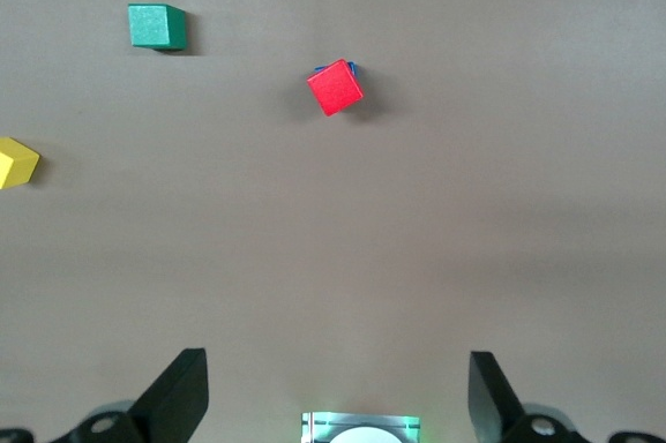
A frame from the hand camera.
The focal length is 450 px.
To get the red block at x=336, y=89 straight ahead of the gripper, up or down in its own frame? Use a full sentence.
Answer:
In the gripper frame, the vertical direction toward the red block at x=336, y=89 is up.
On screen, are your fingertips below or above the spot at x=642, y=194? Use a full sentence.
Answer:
In the image, the fingertips are below the spot at x=642, y=194.
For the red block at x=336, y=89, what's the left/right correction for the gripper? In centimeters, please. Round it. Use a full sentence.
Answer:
The lateral offset of the red block at x=336, y=89 from the gripper fingertips is 3 cm left.
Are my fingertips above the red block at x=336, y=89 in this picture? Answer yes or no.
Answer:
No.
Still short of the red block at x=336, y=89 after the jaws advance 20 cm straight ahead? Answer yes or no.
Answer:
yes
